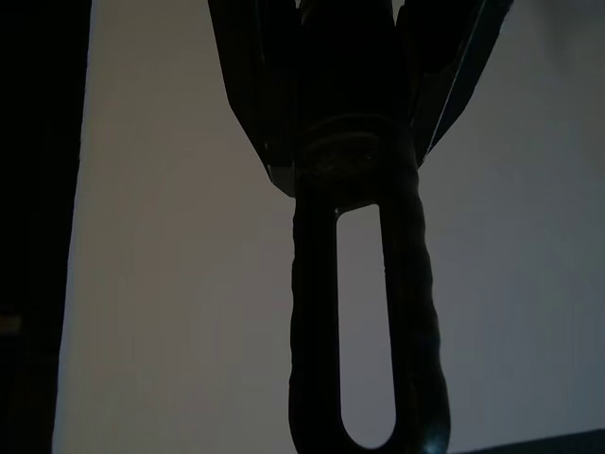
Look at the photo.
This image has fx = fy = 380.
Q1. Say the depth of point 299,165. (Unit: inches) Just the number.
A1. 2.7

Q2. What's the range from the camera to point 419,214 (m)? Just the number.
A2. 0.063

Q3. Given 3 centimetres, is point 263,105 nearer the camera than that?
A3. no

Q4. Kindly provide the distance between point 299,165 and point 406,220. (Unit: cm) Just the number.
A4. 2.1

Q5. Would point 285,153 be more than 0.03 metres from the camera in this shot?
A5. yes

